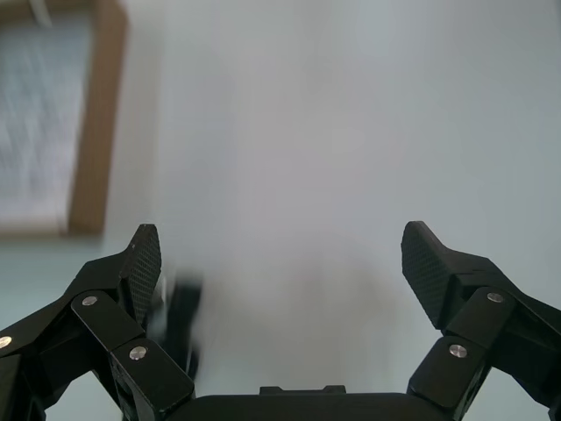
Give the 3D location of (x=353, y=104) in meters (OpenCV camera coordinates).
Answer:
(0.061, -0.088, 0.324)

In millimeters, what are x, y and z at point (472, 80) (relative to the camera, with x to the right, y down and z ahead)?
(154, -105, 317)

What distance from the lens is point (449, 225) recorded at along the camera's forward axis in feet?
0.951

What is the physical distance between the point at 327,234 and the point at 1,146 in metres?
0.322

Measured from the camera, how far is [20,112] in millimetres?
358

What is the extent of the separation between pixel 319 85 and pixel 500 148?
15.0 cm

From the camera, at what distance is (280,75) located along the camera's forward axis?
1.111 ft

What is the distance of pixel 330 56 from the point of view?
0.337 m

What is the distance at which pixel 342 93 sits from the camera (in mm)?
327

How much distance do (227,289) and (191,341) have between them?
47mm

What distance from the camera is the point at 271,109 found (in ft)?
1.086

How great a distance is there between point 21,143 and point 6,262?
11.4cm

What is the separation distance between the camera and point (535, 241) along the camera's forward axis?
28.1cm

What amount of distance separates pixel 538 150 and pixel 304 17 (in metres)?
0.223

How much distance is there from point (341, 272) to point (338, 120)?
12.5 centimetres

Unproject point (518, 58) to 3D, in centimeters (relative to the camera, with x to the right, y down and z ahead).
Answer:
(19.1, -12.2, 31.8)

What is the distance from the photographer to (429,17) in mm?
336

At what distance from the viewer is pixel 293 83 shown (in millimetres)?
335
